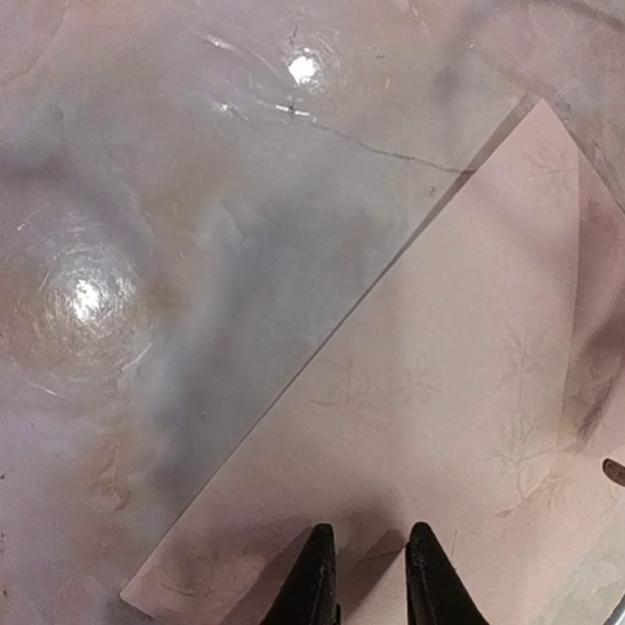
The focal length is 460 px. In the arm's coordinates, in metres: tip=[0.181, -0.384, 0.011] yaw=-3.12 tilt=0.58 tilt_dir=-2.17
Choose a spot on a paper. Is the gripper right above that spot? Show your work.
Paper: at (461, 406)
Where the gripper would land: (363, 531)
Error right in the picture ≈ 0.026 m
Error up in the picture ≈ 0.028 m
Picture right, in the arm's axes = (cos(yaw), sin(yaw)) = (cos(-3.12), sin(-3.12)) = (-1.000, -0.022)
Picture up, in the arm's axes = (-sin(yaw), cos(yaw)) = (0.022, -1.000)
Move = error right · picture right + error up · picture up = 0.026 · (-1.000, -0.022) + 0.028 · (0.022, -1.000) = (-0.025, -0.029) m
New position = tip + move = (0.181, -0.384) + (-0.025, -0.029) = (0.156, -0.413) m
Distance to move = √((-0.025)² + (-0.029)²) = 0.038 m
Lined up (within 0.02 m)? 0.038 ≥ 0.02, so no
